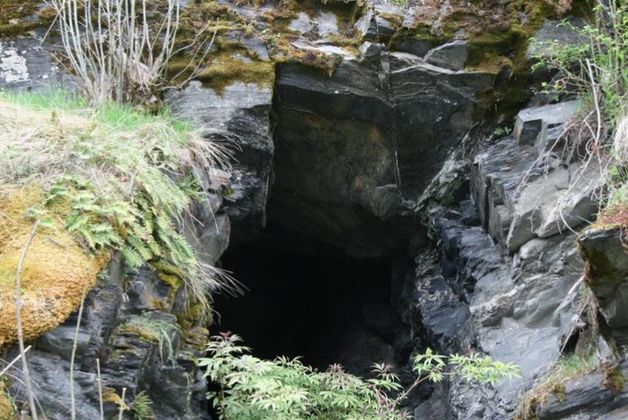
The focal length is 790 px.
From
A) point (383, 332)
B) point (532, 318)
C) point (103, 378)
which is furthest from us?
point (383, 332)

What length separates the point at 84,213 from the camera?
5.04m

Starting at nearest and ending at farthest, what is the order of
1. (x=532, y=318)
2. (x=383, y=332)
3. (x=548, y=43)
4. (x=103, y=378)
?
(x=103, y=378) < (x=532, y=318) < (x=548, y=43) < (x=383, y=332)

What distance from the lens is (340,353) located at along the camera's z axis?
30.5 feet

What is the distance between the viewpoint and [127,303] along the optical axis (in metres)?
5.07

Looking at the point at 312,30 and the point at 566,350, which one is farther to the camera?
the point at 312,30

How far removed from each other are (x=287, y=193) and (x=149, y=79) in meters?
1.95

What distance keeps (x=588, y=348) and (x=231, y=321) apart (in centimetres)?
588

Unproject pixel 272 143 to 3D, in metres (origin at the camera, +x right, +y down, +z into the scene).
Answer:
(-0.35, -0.56, 6.81)

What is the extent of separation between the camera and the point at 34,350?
446cm

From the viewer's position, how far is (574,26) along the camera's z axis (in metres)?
6.74

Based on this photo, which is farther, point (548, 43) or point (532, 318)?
point (548, 43)

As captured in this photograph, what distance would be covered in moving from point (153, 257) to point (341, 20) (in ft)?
9.98

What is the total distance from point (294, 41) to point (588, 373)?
3923 mm

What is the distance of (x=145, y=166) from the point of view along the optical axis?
544cm

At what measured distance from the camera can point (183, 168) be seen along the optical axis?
5925 mm

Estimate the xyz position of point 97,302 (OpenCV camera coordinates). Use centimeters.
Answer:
(-129, 55, 480)

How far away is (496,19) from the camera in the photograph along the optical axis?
22.6ft

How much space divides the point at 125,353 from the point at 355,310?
4.94 meters

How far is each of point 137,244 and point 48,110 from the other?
5.15 feet

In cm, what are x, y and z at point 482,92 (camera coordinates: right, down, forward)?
(146, -102, 684)

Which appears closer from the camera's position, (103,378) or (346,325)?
(103,378)

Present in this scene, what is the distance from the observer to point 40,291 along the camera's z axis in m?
4.51
